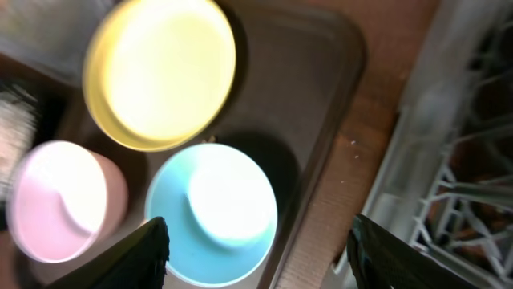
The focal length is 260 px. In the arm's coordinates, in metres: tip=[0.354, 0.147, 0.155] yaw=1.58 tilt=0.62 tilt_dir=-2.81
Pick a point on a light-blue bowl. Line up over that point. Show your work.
Light-blue bowl: at (213, 213)
Going straight down, the gripper lands at: (292, 205)
Gap right in the image ~ -0.080 m
Gap up in the image ~ -0.010 m
Image right, in the arm's axes = (cos(yaw), sin(yaw)) = (cos(1.58), sin(1.58)) = (-0.009, 1.000)
Image up, in the arm's axes = (-sin(yaw), cos(yaw)) = (-1.000, -0.009)
Move = gap right * image right + gap up * image up = -0.080 * (-0.009, 1.000) + (-0.010) * (-1.000, -0.009) = (0.011, -0.080) m
Target = tip + move = (0.354, 0.147) + (0.011, -0.080) = (0.365, 0.067) m
Distance to move = sqrt(0.011**2 + (-0.080)**2) = 0.081 m
Lined up to begin with (within 0.02 m)? 0.081 >= 0.02, so no
